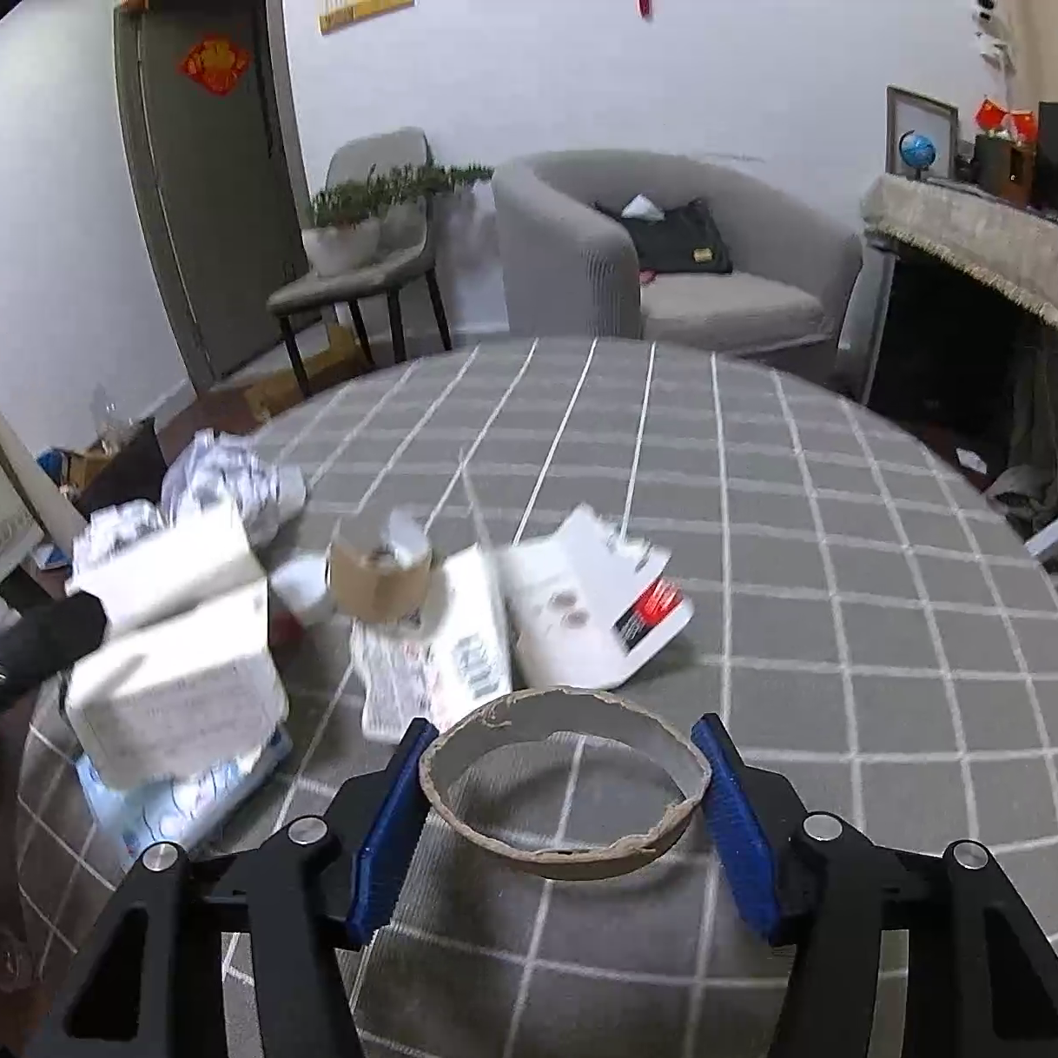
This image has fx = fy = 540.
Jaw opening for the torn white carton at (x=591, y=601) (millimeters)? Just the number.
54
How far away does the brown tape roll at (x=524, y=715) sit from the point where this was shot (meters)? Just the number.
0.129
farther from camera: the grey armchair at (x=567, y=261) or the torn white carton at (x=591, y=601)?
grey armchair
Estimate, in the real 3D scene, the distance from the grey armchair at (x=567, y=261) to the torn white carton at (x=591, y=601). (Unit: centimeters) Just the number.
78.3
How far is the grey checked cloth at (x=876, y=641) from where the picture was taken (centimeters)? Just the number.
16.3
